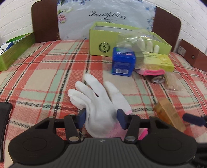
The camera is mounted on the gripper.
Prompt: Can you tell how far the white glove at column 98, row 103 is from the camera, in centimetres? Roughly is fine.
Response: Roughly 16 centimetres from the viewpoint.

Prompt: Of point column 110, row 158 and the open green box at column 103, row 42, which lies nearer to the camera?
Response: Going with point column 110, row 158.

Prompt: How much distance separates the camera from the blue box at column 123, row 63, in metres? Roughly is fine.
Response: Roughly 0.21 metres.

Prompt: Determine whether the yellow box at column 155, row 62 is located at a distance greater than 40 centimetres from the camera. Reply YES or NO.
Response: NO

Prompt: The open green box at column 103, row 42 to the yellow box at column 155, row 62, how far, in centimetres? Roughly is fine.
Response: Roughly 16 centimetres.

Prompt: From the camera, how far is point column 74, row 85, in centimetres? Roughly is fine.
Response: 20 centimetres from the camera.

